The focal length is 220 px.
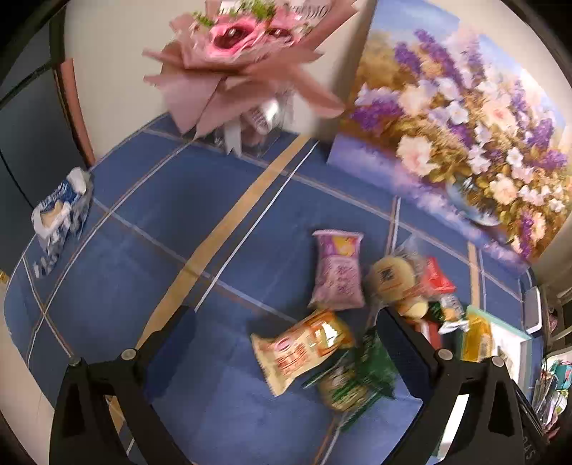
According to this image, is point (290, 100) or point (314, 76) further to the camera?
point (314, 76)

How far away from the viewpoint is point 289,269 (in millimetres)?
270

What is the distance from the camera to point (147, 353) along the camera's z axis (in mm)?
64

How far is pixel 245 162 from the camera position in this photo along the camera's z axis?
37.5 centimetres

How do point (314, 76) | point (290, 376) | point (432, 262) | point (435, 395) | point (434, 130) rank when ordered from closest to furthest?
1. point (435, 395)
2. point (290, 376)
3. point (432, 262)
4. point (434, 130)
5. point (314, 76)

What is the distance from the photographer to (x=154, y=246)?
26.0cm

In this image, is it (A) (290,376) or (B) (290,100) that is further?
(B) (290,100)

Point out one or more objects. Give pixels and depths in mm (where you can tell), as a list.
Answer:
- purple packet [338,275]: 236 mm
- pink bouquet [243,61]: 188 mm
- green packet [354,376]: 187 mm
- blue-white opened packet [59,215]
- orange-cream packet [304,349]: 189 mm

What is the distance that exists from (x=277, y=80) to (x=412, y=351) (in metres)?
0.279

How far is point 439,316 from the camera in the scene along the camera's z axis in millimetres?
217

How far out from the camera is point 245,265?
0.868 ft

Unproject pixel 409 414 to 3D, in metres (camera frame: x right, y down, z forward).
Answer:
(0.152, 0.207, 0.176)

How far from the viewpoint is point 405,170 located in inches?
13.29

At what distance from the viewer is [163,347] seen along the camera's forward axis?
0.232 ft

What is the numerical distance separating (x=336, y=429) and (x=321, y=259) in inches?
7.91

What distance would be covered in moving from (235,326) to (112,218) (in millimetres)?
268

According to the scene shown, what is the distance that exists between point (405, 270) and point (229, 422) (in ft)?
0.817

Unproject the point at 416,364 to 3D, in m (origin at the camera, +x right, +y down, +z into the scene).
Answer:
(0.051, 0.046, 0.065)
